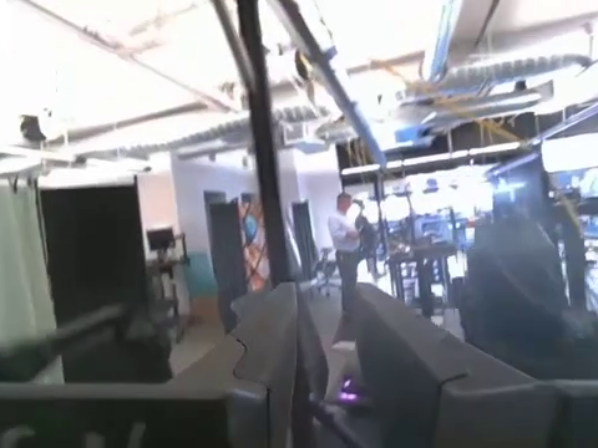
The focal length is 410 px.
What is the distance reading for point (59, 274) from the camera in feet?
7.179

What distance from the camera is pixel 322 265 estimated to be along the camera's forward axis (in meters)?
5.682

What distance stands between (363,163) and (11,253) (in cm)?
445.1

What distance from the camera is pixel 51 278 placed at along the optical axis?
2162 mm

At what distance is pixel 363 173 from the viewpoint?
5644mm

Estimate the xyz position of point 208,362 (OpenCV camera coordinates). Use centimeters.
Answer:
(-1.4, 2.2, 6.4)

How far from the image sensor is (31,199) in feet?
7.097

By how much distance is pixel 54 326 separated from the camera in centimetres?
207.0

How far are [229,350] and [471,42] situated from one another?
5018 millimetres

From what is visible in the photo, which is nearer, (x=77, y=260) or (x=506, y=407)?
(x=506, y=407)

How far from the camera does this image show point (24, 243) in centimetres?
203.6

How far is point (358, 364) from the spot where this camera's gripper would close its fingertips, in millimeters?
1256

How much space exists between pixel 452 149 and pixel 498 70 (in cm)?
134.8

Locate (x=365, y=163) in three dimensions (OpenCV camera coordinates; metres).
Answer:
(0.920, -0.834, 5.626)

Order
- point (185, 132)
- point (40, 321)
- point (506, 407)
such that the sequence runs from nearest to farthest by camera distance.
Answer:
point (506, 407)
point (40, 321)
point (185, 132)

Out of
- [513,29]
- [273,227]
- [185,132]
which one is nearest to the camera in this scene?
[273,227]

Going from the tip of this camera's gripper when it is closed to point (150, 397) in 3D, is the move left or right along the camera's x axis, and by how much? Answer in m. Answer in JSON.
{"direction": "left", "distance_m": 0.022}

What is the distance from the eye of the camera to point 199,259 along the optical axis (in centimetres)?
585.4

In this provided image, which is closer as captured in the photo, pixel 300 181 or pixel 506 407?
pixel 506 407

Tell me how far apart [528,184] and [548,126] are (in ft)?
17.076

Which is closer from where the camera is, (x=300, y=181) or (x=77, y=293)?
(x=77, y=293)

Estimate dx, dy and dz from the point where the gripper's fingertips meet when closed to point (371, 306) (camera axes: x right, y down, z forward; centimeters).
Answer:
(0.8, -0.1, -1.8)

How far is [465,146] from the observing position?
5.487 meters

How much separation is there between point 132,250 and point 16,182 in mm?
697

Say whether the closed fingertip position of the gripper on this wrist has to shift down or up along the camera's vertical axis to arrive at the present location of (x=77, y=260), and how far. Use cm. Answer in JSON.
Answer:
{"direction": "down", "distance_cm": 18.8}

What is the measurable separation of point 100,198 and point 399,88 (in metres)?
3.554

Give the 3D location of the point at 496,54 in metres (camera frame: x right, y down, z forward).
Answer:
(2.066, -1.779, 4.250)
